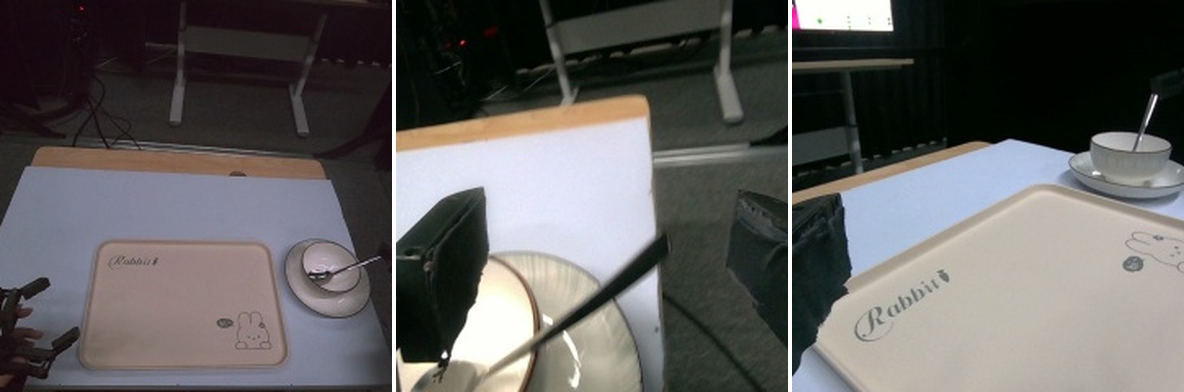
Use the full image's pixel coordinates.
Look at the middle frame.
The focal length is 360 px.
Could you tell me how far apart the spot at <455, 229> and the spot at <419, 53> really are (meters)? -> Approx. 1.654 m
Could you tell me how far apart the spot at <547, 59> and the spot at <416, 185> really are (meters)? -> Approx. 1.919 m
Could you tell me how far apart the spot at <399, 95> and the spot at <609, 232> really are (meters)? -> Approx. 1.520 m
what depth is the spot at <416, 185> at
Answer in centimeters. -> Approx. 40.1 cm
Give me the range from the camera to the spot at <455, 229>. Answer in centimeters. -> Approx. 7.5 cm
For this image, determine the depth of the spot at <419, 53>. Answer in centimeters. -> Approx. 144.6 cm
